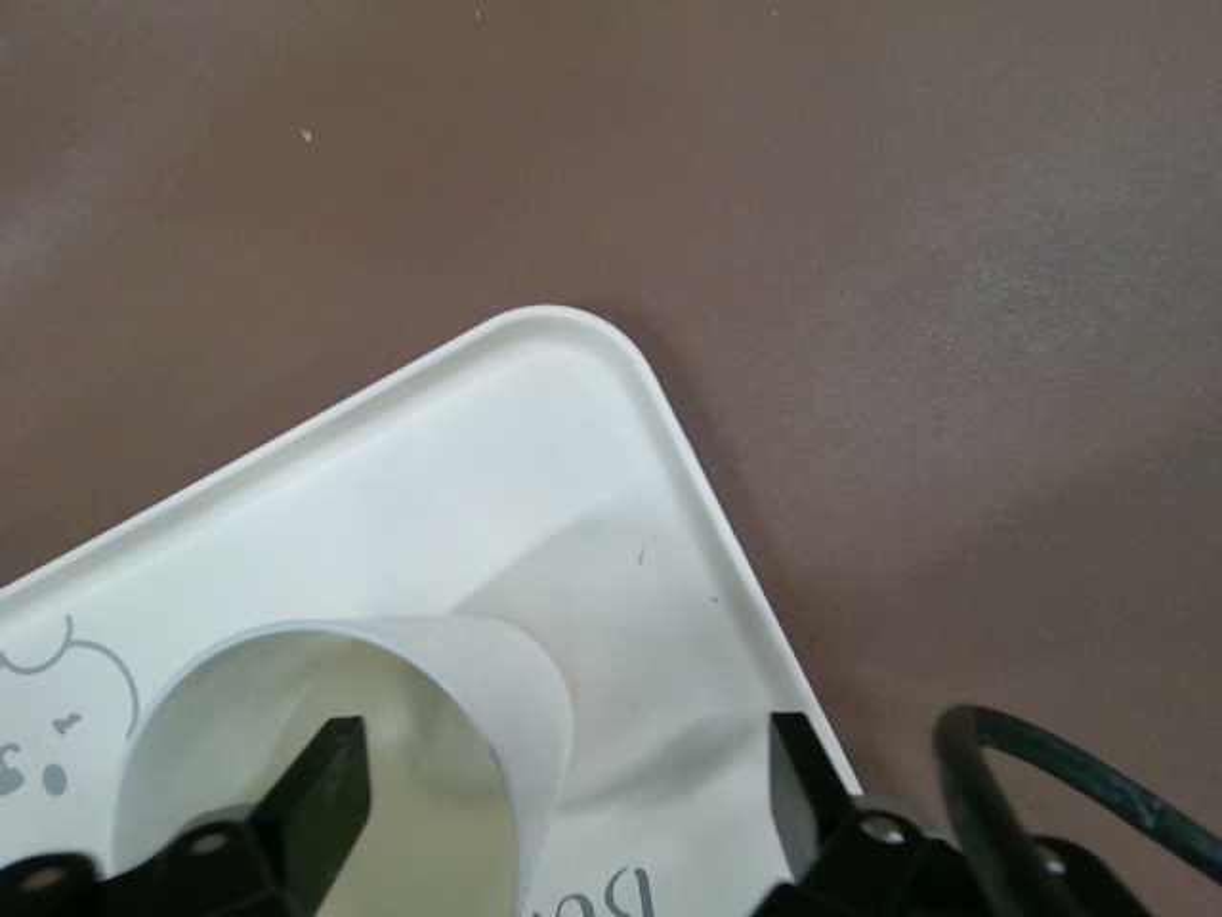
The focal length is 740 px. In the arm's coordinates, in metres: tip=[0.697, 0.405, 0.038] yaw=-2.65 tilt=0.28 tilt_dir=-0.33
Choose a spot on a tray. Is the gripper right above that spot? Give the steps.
Tray: pixel (516, 478)
Where the gripper would land: (566, 730)
Error right in the image: about -0.024 m
Error up in the image: about 0.059 m
Image right, in the arm's axes = (cos(yaw), sin(yaw)) = (cos(-2.65), sin(-2.65)) = (-0.882, -0.472)
Image up, in the arm's axes = (-sin(yaw), cos(yaw)) = (0.472, -0.882)
Move = error right * image right + error up * image up = -0.024 * (-0.882, -0.472) + 0.059 * (0.472, -0.882) = (0.049, -0.041) m
Goal = tip + move = (0.697, 0.405) + (0.049, -0.041) = (0.746, 0.364) m
Distance to move = sqrt(0.049^2 + (-0.041)^2) = 0.064 m
Lined up (within 0.02 m)? 0.064 >= 0.02, so no
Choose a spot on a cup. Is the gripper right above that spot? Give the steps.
Cup: pixel (461, 698)
Where the gripper would land: (566, 730)
Error right in the image: about -0.009 m
Error up in the image: about 0.016 m
Image right, in the arm's axes = (cos(yaw), sin(yaw)) = (cos(-2.65), sin(-2.65)) = (-0.882, -0.472)
Image up, in the arm's axes = (-sin(yaw), cos(yaw)) = (0.472, -0.882)
Move = error right * image right + error up * image up = -0.009 * (-0.882, -0.472) + 0.016 * (0.472, -0.882) = (0.015, -0.010) m
Goal = tip + move = (0.697, 0.405) + (0.015, -0.010) = (0.712, 0.395) m
Distance to move = sqrt(0.015^2 + (-0.010)^2) = 0.018 m
Lined up (within 0.02 m)? 0.018 < 0.02, so yes
